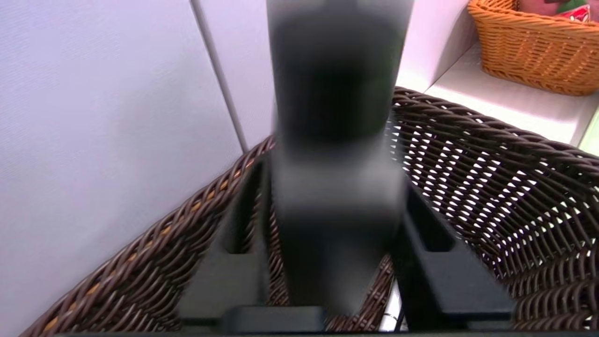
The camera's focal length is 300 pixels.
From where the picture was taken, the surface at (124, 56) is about 0.119m away.
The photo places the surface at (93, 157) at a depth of 0.127m.
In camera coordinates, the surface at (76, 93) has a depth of 0.112m.
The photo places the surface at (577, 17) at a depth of 0.351m.
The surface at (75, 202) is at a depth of 0.130m.
